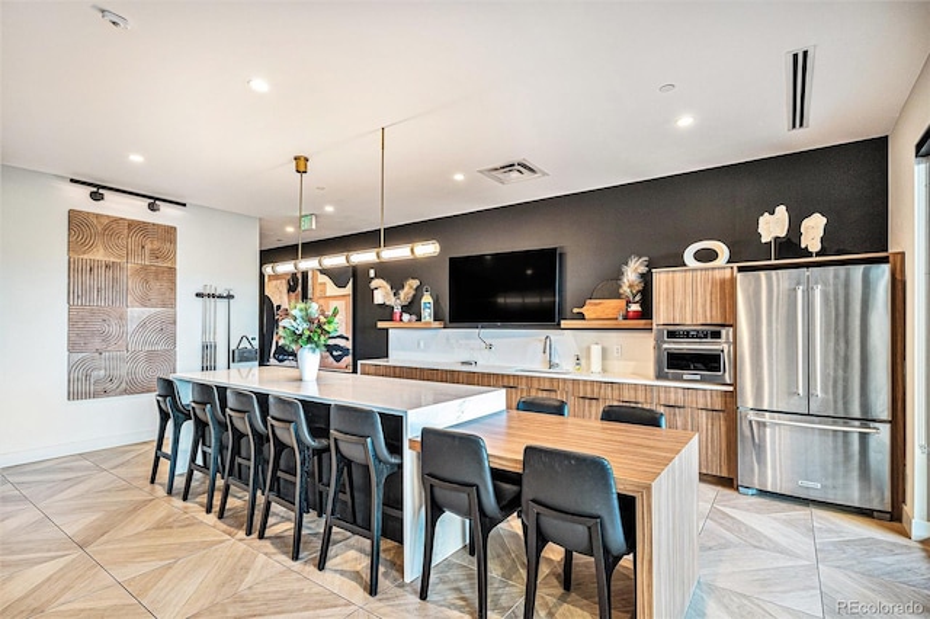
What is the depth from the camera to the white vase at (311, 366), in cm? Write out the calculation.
Edges: (312, 346), (306, 381)
Real span across the view ≈ 28.8 cm
Apparent span = √((312 − 306)² + (381 − 346)²) = 36 px
Focal length ≈ 470 px
Depth = focal length × real span ÷ apparent span = 470 × 28.8 ÷ 36 = 376.0 cm
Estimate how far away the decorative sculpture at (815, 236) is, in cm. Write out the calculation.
Edges: (820, 213), (811, 255)
Real span across the view ≈ 34.5 cm
Apparent span = √((820 − 811)² + (255 − 213)²) = 43 px
Depth = focal length × real span ÷ apparent span = 470 × 34.5 ÷ 43 = 377.1 cm
